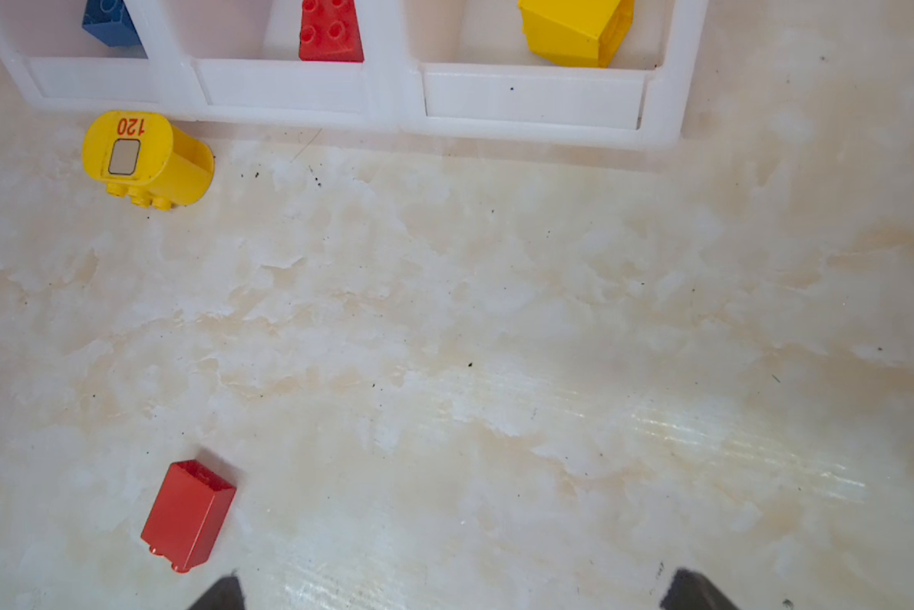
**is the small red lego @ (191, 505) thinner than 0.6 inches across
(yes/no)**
no

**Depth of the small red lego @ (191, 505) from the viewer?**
10.0 inches

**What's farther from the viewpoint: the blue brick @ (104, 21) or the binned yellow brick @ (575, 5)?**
the blue brick

